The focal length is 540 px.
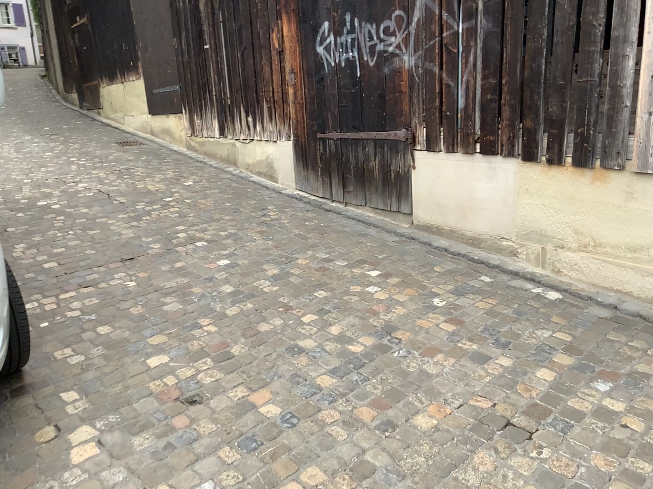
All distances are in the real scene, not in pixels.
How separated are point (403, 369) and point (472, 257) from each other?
1.64 m

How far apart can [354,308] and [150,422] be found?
4.55 ft

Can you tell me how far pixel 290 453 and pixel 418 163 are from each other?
2.79 meters

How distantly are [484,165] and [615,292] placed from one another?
1173 millimetres

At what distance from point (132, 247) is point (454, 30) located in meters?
2.92

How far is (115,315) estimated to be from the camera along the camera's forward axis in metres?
3.21

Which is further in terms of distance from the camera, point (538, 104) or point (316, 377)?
point (538, 104)

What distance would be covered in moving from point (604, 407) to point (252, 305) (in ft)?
6.37

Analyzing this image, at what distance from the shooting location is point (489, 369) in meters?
2.57

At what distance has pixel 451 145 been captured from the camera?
3.97 m

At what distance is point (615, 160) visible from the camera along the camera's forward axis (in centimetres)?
306

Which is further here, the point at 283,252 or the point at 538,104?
the point at 283,252

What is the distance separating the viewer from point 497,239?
384 cm

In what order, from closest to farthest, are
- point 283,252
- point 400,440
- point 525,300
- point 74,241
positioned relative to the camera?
point 400,440, point 525,300, point 283,252, point 74,241

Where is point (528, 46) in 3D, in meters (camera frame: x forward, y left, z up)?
(3.31, -1.26, 1.22)

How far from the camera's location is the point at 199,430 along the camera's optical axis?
221 centimetres

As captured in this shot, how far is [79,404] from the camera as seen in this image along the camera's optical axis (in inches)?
94.1

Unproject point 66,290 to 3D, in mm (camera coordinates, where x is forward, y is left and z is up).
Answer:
(3561, 1670, -299)

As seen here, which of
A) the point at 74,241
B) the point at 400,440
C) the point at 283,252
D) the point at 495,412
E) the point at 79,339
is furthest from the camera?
the point at 74,241

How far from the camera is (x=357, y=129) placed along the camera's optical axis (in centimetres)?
482

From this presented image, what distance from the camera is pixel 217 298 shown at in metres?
3.44

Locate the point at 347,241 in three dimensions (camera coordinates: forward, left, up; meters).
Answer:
(4.38, -0.21, 0.02)

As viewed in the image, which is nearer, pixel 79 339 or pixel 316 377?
pixel 316 377
